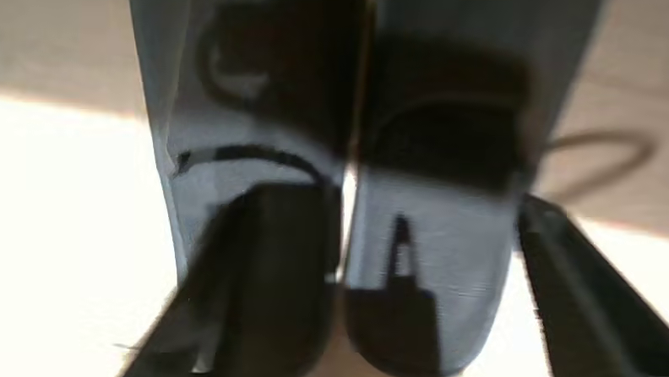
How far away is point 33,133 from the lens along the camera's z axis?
27.4 centimetres

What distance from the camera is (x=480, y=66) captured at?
0.255m

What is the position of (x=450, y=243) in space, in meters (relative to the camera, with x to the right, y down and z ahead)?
(0.055, 0.026, 0.256)

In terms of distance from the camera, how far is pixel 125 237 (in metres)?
0.281

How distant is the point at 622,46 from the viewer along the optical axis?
10.46 inches

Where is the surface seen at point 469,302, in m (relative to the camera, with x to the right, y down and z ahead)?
(0.065, 0.055, 0.258)

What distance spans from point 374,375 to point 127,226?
152 millimetres

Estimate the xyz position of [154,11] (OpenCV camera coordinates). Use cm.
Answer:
(-8.4, -8.3, 26.4)

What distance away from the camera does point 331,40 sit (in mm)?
259

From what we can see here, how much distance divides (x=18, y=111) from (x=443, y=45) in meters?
0.208

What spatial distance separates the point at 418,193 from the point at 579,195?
0.088 meters

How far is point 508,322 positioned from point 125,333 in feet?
0.667

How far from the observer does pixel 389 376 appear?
0.289 meters

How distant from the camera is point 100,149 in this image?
0.275 meters

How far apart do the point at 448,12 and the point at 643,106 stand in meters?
0.110

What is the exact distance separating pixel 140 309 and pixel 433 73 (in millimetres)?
190

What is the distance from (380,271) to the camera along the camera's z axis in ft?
0.863

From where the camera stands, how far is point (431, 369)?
270 millimetres
